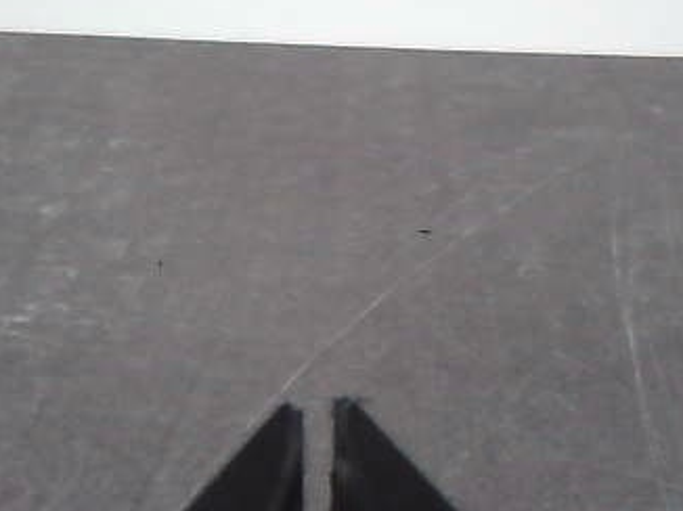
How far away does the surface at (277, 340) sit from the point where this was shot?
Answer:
roughly 38.8 centimetres
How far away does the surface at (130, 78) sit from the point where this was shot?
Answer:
roughly 63.8 centimetres
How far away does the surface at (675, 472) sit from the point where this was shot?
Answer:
roughly 33.6 centimetres
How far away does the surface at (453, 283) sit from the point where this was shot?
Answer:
roughly 43.3 centimetres
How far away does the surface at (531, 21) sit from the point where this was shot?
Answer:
roughly 71.9 centimetres
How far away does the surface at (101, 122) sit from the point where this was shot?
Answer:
roughly 56.9 centimetres
